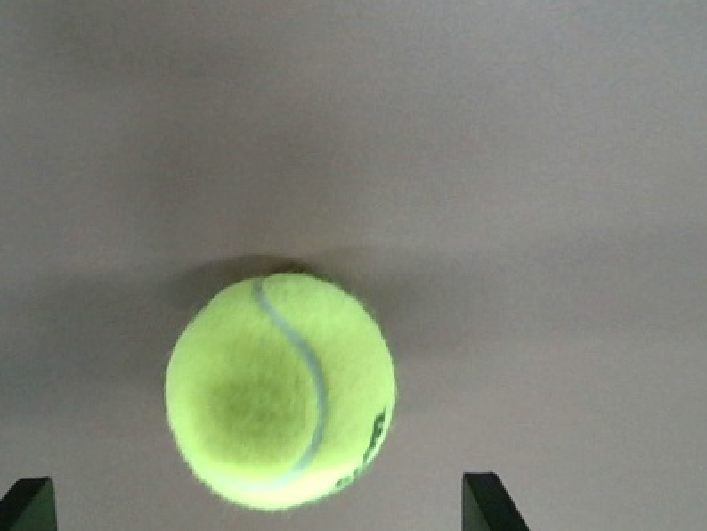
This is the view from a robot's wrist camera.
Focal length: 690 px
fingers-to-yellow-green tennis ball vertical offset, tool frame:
Up: 0.022 m
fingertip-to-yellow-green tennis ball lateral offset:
Right: 0.004 m
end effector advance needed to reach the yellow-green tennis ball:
0.019 m
